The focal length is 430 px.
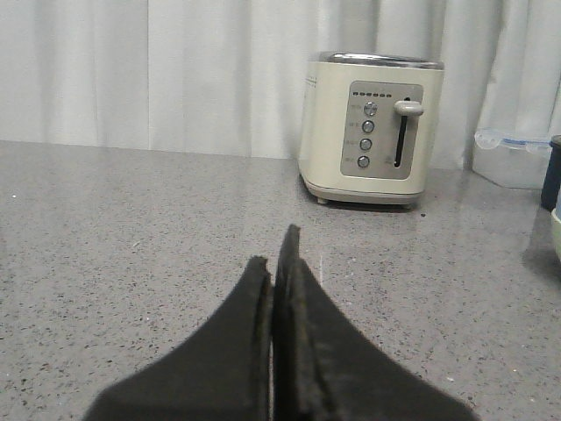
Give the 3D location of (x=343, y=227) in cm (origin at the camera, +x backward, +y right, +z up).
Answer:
(-47.0, 6.8, -4.0)

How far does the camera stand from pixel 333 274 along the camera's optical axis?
0.361m

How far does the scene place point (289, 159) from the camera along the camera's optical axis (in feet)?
2.557

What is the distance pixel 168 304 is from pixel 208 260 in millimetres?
72

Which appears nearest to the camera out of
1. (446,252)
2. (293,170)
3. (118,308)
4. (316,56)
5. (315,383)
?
(315,383)

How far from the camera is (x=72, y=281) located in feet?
1.078

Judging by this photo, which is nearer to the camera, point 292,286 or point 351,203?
point 292,286

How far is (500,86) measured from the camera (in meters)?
0.743

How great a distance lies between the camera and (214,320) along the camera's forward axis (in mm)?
85

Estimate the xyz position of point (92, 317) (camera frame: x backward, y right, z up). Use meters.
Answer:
(-0.286, -0.125, -0.083)

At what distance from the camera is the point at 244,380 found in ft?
0.205

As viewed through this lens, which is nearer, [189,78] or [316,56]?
[316,56]

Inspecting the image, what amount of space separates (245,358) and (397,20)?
762 millimetres

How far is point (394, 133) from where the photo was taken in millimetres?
492

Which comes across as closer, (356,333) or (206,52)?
(356,333)

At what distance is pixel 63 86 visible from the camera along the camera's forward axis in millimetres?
731

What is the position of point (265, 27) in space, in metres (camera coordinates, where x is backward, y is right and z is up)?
(-0.714, -0.027, 0.270)

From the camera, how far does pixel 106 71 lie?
724mm

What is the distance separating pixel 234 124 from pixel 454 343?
21.90 inches

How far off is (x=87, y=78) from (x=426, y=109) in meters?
0.554

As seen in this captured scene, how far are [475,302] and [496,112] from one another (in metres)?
0.530

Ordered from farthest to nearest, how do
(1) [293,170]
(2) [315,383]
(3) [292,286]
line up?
(1) [293,170] → (3) [292,286] → (2) [315,383]

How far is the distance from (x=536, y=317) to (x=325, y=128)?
282 millimetres
